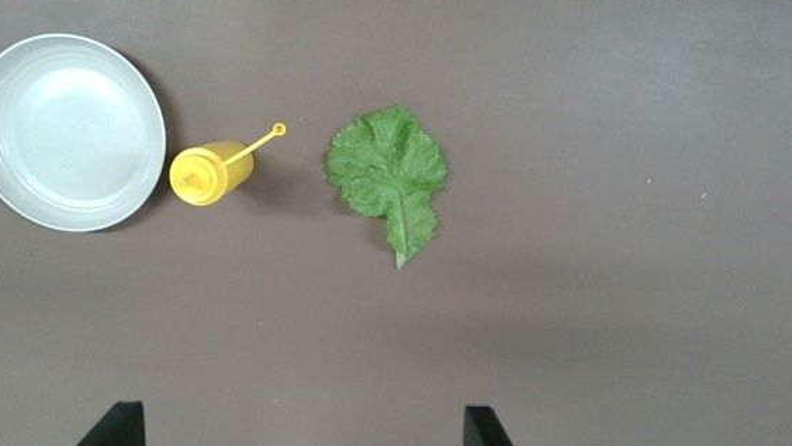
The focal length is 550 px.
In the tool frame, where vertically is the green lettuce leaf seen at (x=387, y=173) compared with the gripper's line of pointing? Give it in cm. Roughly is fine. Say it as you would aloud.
up six centimetres

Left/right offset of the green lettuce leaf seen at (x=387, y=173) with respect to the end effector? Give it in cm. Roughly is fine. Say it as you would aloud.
right six centimetres

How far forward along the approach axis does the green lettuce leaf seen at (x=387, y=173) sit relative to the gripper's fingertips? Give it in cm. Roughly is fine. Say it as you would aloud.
forty-two centimetres

